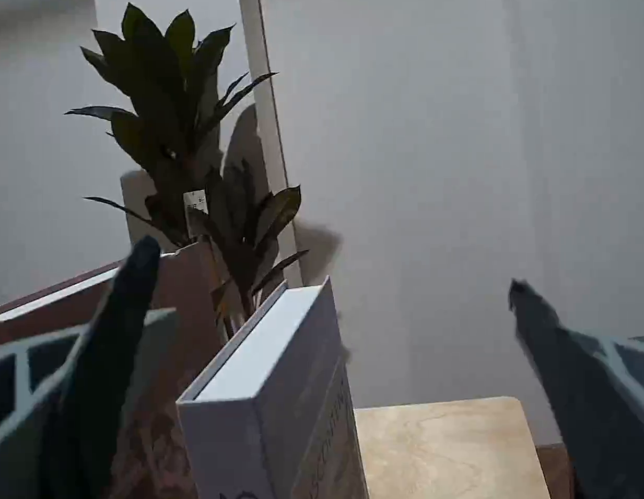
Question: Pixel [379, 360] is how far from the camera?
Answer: About 176.4 cm.

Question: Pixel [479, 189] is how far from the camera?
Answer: About 157.8 cm.

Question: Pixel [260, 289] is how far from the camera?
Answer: About 153.5 cm.

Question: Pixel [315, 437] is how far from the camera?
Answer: About 24.3 cm.

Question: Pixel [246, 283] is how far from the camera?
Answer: About 150.3 cm.

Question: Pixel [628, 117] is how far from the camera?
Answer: About 127.8 cm.

